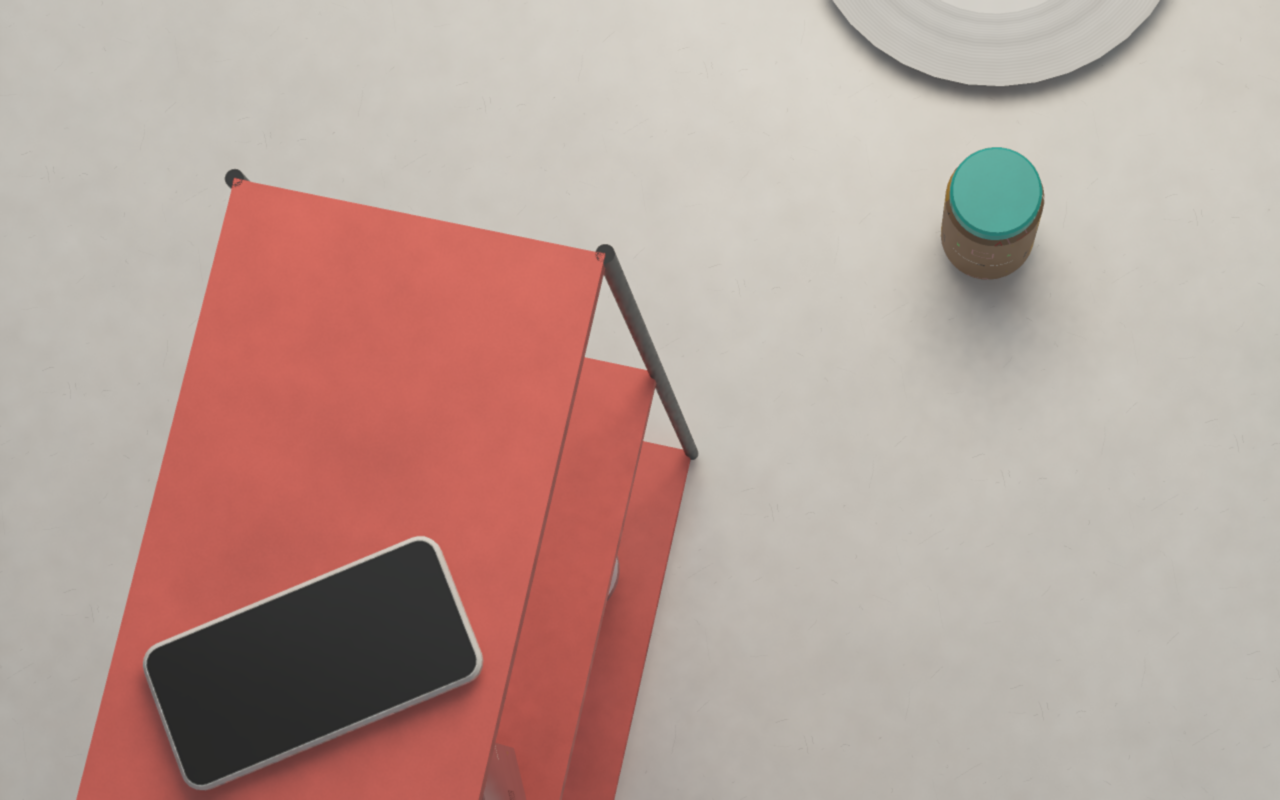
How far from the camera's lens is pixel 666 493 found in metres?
1.781

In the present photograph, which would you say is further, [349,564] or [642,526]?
[642,526]

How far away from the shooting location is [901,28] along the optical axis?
1820 mm

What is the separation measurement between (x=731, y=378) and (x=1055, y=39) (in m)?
0.324

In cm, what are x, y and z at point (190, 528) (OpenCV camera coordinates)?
(-20.3, 5.8, 118.6)

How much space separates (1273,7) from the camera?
181.4cm

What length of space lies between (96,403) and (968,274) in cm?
61.3

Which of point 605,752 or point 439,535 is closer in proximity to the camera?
point 439,535

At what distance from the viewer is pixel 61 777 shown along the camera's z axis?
5.888ft

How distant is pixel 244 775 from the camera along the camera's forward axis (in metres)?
1.165

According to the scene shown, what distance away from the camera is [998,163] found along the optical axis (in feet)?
5.517

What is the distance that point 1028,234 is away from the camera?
1.695 m

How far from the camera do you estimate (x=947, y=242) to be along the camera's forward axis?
1.762 meters

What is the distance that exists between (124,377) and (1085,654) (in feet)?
2.265

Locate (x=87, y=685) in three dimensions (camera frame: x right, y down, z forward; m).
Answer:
(-0.380, 0.196, 1.804)

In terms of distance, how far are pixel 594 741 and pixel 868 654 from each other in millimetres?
193
